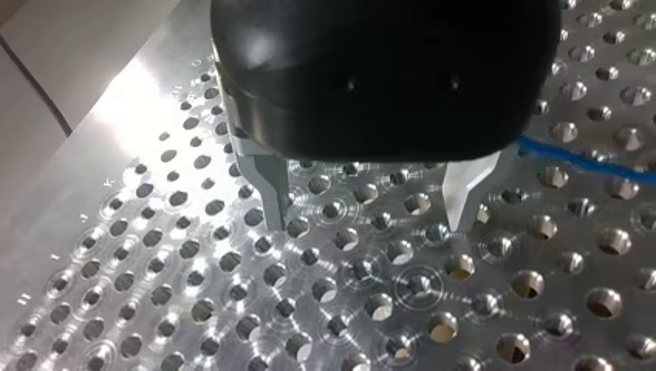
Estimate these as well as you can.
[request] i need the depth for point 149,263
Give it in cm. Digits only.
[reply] 18.7
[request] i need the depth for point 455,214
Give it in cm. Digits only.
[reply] 15.2
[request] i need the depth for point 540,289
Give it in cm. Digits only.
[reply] 14.0
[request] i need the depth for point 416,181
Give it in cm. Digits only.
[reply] 17.3
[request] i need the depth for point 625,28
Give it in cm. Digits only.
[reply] 18.4
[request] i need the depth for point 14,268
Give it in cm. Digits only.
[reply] 20.8
